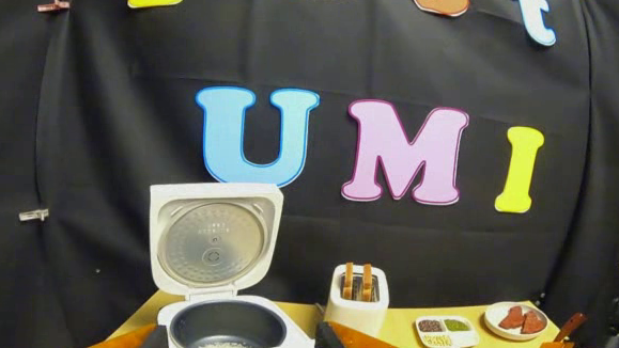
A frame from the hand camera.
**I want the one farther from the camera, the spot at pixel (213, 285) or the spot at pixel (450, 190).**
The spot at pixel (450, 190).

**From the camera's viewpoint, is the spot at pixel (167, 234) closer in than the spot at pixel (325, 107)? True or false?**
True.

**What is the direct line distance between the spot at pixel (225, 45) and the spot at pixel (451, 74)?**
63.6cm.

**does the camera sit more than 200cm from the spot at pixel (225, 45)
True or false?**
False.

